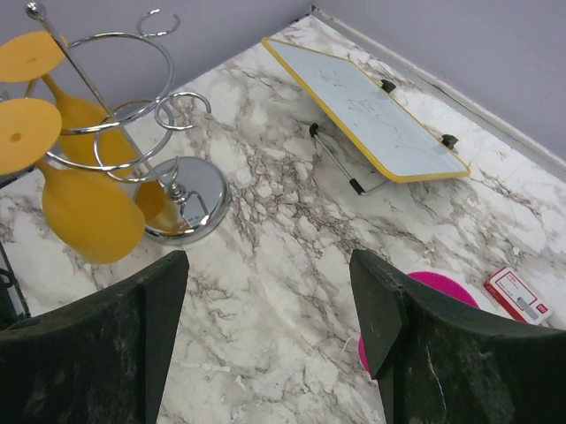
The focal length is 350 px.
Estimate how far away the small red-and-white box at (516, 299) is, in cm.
43.5
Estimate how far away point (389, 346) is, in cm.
9.9
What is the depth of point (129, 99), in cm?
65.4
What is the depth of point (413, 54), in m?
0.640
